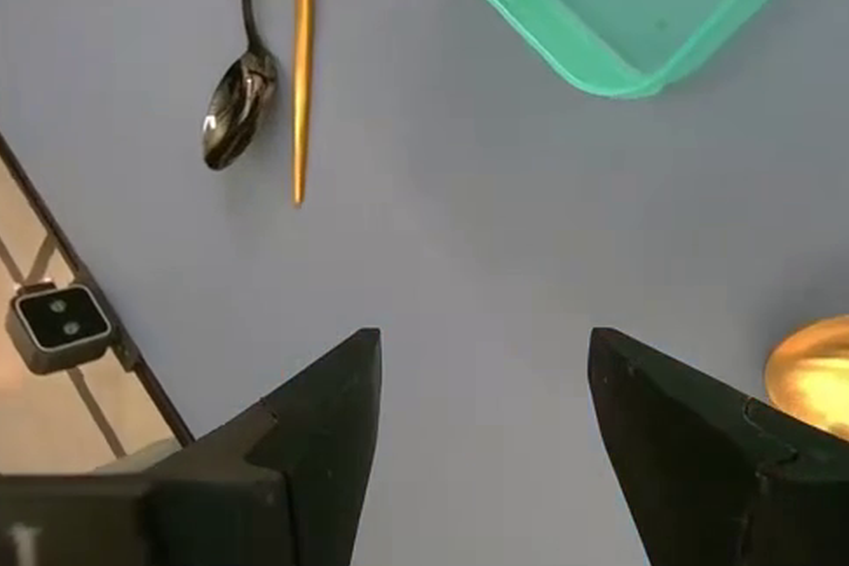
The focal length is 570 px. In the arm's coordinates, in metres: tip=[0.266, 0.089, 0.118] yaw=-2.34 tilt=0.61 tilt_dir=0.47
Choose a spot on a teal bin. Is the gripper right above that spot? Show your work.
Teal bin: at (624, 14)
Spot straight below the gripper: (652, 264)
Gap right in the image ~ -0.013 m
Gap up in the image ~ 0.087 m
Image right, in the arm's axes = (cos(yaw), sin(yaw)) = (cos(-2.34), sin(-2.34)) = (-0.696, -0.718)
Image up, in the arm's axes = (-sin(yaw), cos(yaw)) = (0.718, -0.696)
Move = gap right * image right + gap up * image up = -0.013 * (-0.696, -0.718) + 0.087 * (0.718, -0.696) = (0.072, -0.051) m
Target = tip + move = (0.266, 0.089) + (0.072, -0.051) = (0.338, 0.038) m
Length of the move = sqrt(0.072**2 + (-0.051)**2) = 0.088 m
Lined up (within 0.02 m)? 0.088 >= 0.02, so no
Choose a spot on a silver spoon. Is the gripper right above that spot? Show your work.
Silver spoon: at (236, 108)
Spot straight below the gripper: (652, 264)
Gap right in the image ~ -0.186 m
Gap up in the image ~ 0.061 m
Image right, in the arm's axes = (cos(yaw), sin(yaw)) = (cos(-2.34), sin(-2.34)) = (-0.696, -0.718)
Image up, in the arm's axes = (-sin(yaw), cos(yaw)) = (0.718, -0.696)
Move = gap right * image right + gap up * image up = -0.186 * (-0.696, -0.718) + 0.061 * (0.718, -0.696) = (0.173, 0.091) m
Target = tip + move = (0.266, 0.089) + (0.173, 0.091) = (0.439, 0.180) m
Length of the move = sqrt(0.173**2 + 0.091**2) = 0.195 m
Lined up (within 0.02 m)? 0.195 >= 0.02, so no
